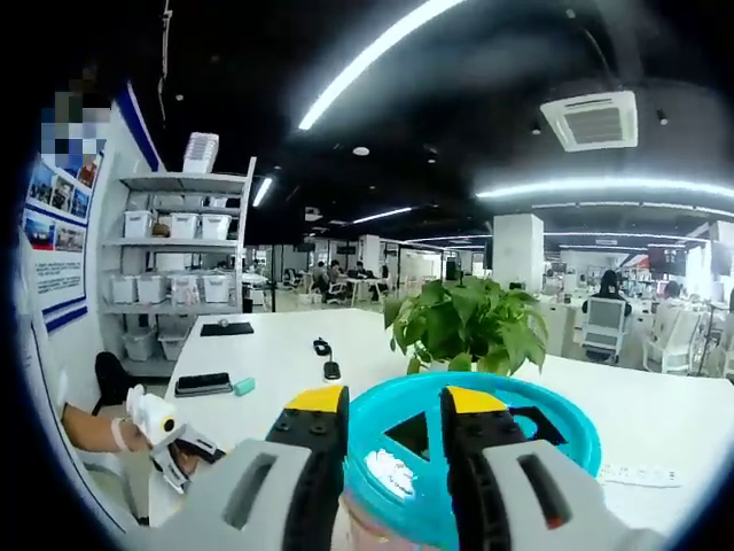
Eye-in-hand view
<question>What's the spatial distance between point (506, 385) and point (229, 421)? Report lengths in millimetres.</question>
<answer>490 mm</answer>
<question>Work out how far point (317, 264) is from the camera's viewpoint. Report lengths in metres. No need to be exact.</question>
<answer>6.44 m</answer>
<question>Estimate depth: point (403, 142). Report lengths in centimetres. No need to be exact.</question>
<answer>276 cm</answer>
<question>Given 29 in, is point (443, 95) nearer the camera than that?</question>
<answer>No</answer>
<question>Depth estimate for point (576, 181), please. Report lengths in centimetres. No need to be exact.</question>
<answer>261 cm</answer>
